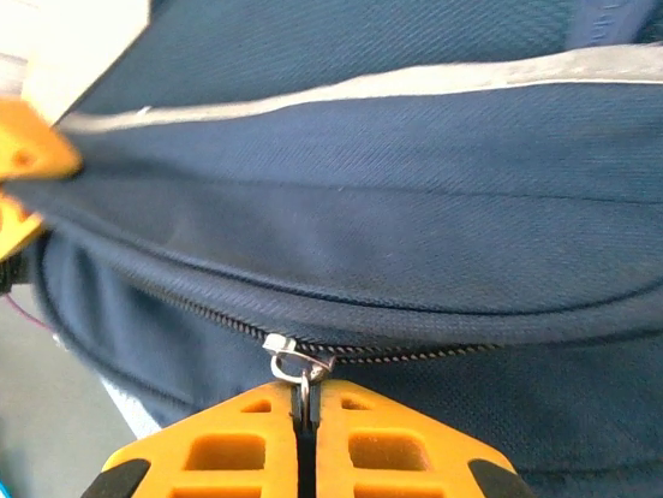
Distance of the surface at (x=398, y=455) from the lens? -> Close to 0.074m.
What's the z-distance of the surface at (x=451, y=452) from the camera? -> Maybe 0.067m.
What's the distance to the surface at (x=461, y=300) from the camera position? -> 0.083m or so.
Is it the surface at (x=35, y=424) or the surface at (x=24, y=136) that's closer to the camera? -> The surface at (x=24, y=136) is the nearer one.
